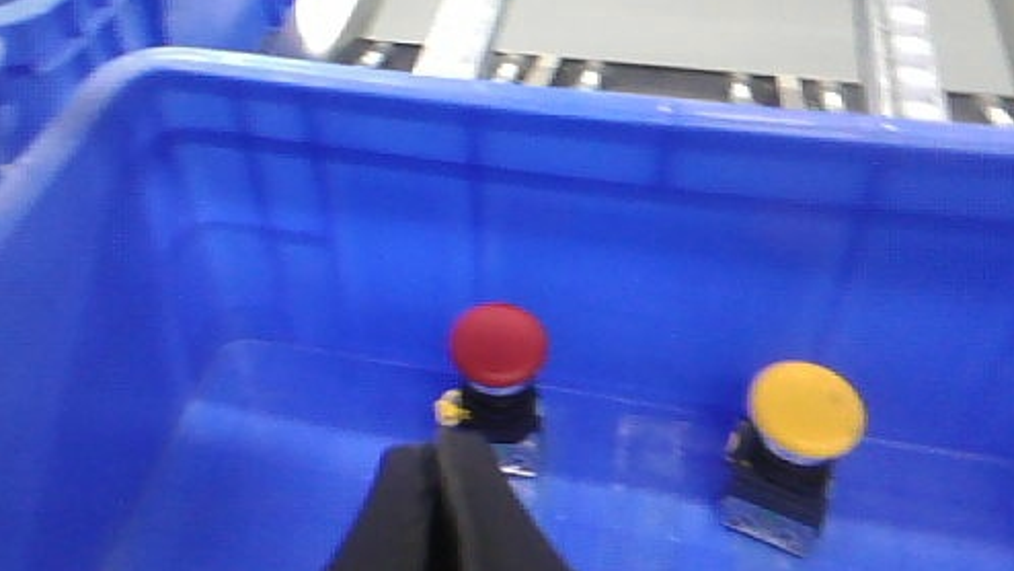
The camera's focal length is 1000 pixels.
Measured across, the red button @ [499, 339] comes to 1.4 inches.
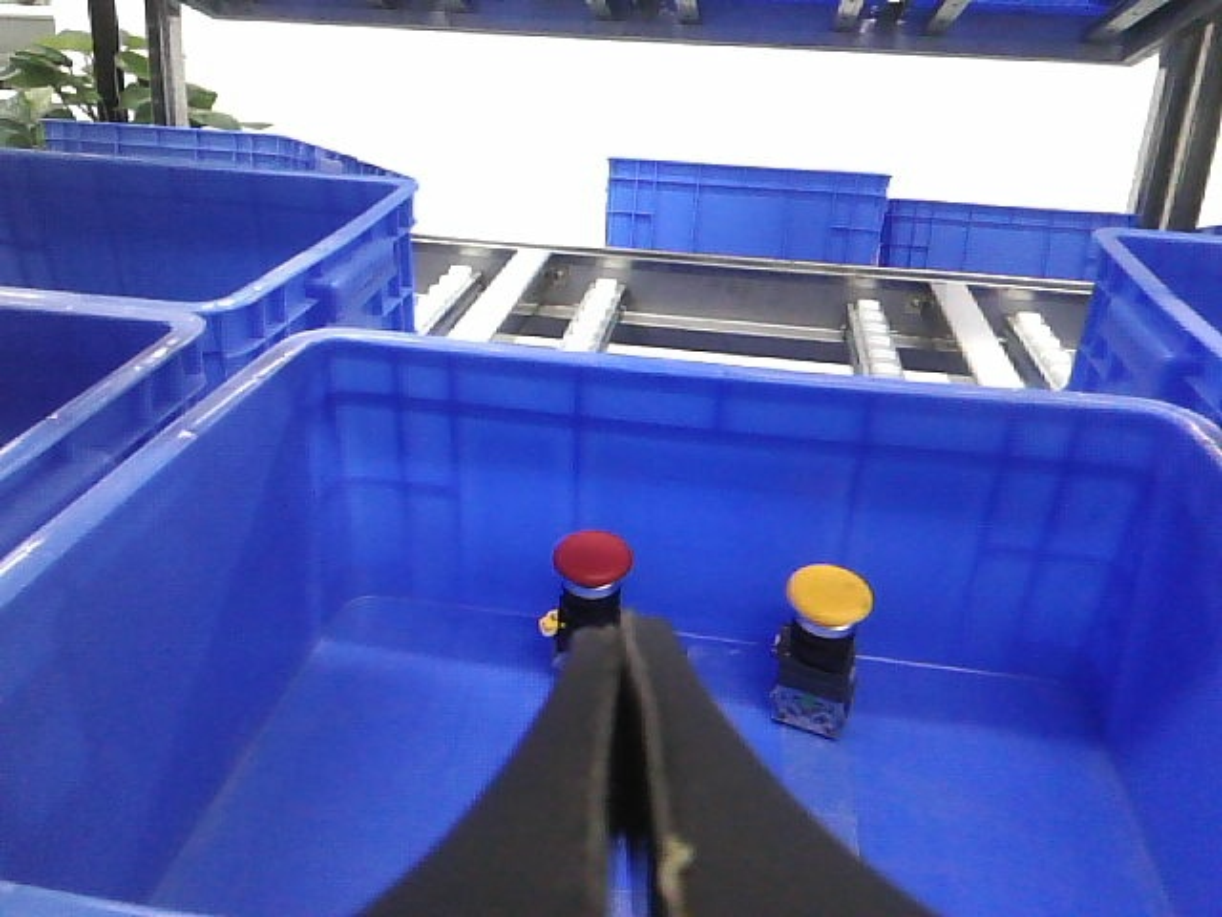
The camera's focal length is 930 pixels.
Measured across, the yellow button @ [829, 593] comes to 1.4 inches.
